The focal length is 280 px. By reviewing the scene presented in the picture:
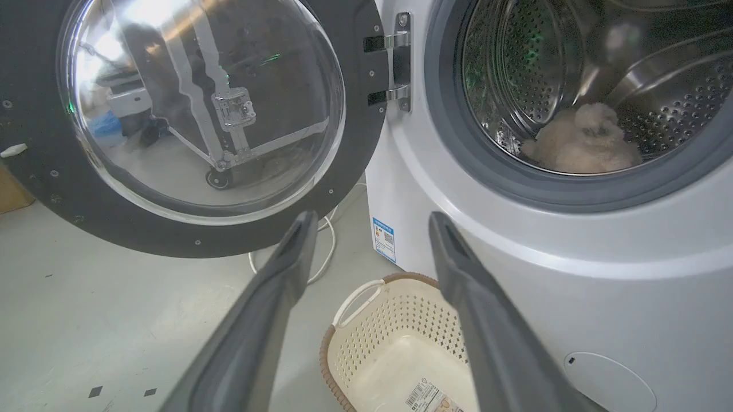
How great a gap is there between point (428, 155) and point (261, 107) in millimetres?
274

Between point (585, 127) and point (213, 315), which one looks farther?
point (213, 315)

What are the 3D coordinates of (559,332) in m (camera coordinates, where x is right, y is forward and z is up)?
(0.292, 0.408, -0.193)

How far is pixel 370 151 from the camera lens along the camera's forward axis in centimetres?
46.5

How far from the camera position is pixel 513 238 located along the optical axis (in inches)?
16.42

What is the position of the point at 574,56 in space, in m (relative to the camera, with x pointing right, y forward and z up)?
(0.433, 0.558, 0.305)

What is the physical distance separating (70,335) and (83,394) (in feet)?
0.645

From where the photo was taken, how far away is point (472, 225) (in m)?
0.459

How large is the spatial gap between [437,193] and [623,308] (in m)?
0.290

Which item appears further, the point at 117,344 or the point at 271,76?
the point at 117,344

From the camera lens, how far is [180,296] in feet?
2.337

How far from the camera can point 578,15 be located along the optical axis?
522mm

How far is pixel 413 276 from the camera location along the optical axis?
0.499 m

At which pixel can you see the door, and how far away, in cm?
(361, 149), 45.2 cm

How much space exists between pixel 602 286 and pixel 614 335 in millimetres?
76

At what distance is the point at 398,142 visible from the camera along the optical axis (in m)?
0.499

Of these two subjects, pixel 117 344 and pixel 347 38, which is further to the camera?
pixel 117 344

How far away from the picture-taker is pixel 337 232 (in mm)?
862
